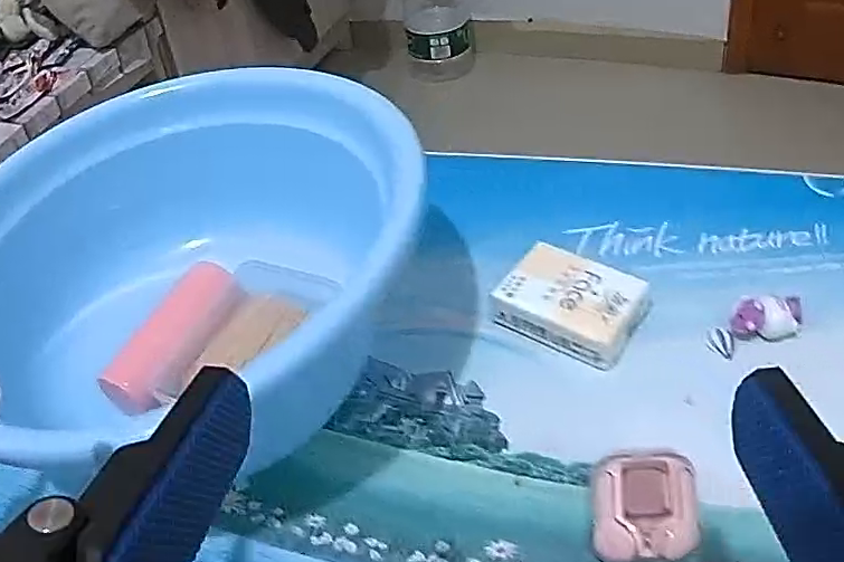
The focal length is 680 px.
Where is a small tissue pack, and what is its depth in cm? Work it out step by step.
Pixel: (570, 303)
Edges: (508, 274), (634, 330)
Size in the image = sqrt((634 - 508)^2 + (330 - 274)^2) = 138 px
True size: about 6.7 cm
Distance = focal length * true size / size in the image = 680 * 6.7 / 138 = 33.0 cm
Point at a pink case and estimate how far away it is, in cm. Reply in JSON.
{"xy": [646, 507], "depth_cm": 22.3}
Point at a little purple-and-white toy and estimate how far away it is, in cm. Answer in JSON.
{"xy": [764, 317], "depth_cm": 30.7}
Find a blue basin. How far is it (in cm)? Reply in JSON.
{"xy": [43, 222], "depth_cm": 32.3}
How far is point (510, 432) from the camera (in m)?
0.283
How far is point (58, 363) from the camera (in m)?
0.309
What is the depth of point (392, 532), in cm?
24.6
